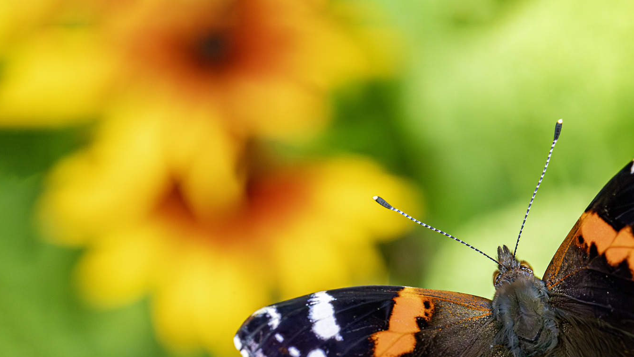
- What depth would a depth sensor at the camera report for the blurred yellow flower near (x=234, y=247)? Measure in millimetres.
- 230 millimetres
